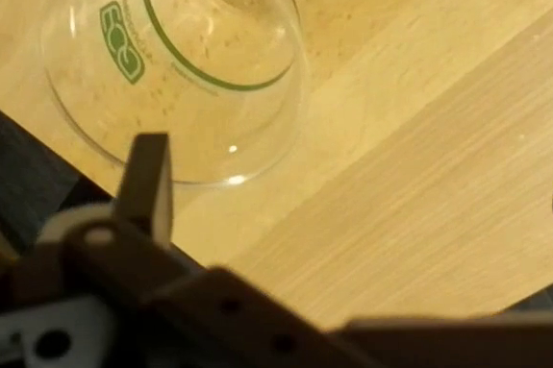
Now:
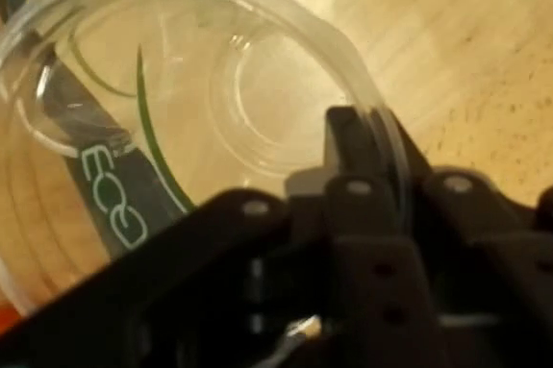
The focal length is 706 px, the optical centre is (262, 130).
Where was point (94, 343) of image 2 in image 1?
on the gripper
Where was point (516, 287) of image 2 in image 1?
on the gripper
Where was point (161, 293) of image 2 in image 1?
on the gripper
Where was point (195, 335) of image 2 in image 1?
on the gripper
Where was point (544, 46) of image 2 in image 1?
out of view
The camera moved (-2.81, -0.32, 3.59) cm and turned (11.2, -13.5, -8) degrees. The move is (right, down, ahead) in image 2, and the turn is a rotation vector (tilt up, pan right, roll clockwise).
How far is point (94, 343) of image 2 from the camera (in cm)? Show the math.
Match in image 1: it moves with the camera, so can't triangulate
Depth ≈ 8.8 cm
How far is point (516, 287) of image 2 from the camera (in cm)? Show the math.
Match in image 1: it moves with the camera, so can't triangulate
Depth ≈ 9.2 cm
